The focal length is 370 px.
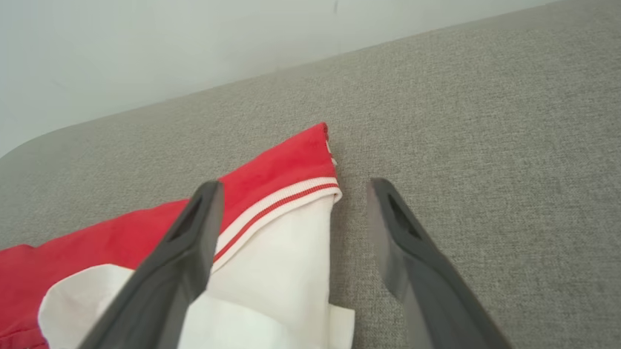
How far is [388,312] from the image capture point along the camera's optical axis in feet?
0.53

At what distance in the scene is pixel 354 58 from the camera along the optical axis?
0.32 meters

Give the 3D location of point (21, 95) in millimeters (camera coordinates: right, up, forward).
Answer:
(-566, 155, 689)

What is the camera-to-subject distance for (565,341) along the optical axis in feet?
0.44

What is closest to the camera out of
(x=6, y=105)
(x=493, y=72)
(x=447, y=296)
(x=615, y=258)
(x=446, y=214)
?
(x=447, y=296)

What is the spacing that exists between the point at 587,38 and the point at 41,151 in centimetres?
56.8

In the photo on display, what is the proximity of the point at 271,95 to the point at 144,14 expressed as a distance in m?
0.33

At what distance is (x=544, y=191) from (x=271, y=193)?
0.13m

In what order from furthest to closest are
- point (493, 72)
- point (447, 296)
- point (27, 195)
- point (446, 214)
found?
1. point (27, 195)
2. point (493, 72)
3. point (446, 214)
4. point (447, 296)

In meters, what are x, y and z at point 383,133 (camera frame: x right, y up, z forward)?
(0.047, 0.026, 0.233)

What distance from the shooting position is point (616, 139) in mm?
175

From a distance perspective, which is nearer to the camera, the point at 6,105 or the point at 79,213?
the point at 79,213

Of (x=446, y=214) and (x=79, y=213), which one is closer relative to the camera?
(x=446, y=214)

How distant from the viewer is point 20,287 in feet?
0.79

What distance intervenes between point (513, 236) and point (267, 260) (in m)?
0.11

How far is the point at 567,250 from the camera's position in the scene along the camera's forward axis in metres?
0.15

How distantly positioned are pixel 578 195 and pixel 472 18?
0.35m

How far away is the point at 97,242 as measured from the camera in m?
0.24

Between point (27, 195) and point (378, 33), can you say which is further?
point (378, 33)

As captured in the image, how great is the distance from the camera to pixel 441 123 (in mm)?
223

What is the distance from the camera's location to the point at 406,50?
30.5 cm

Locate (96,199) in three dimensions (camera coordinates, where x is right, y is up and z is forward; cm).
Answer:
(-18.0, -2.1, 30.4)

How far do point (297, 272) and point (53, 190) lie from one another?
0.990ft
